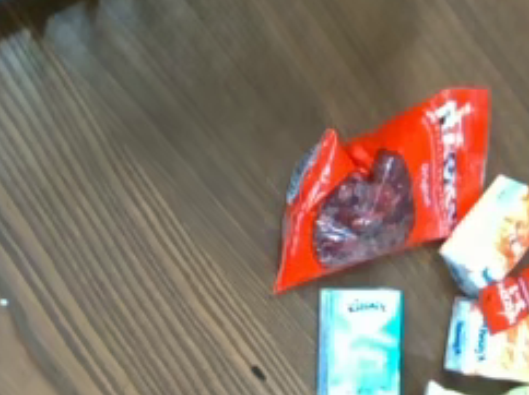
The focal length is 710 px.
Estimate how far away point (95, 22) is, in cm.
44.5
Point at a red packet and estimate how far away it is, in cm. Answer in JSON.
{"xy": [519, 293], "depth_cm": 49.7}
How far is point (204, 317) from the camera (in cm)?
46.2
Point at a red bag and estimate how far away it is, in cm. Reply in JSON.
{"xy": [383, 190], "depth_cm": 44.2}
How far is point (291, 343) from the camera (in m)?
0.48
